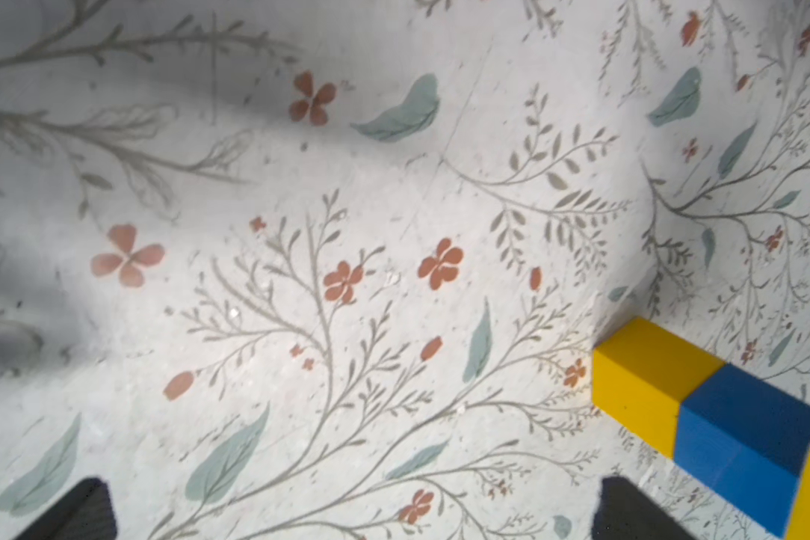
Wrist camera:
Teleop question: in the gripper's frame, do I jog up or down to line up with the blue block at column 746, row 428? Down
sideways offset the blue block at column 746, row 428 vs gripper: Right: 5.6 inches
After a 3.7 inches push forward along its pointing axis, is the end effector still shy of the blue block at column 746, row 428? No
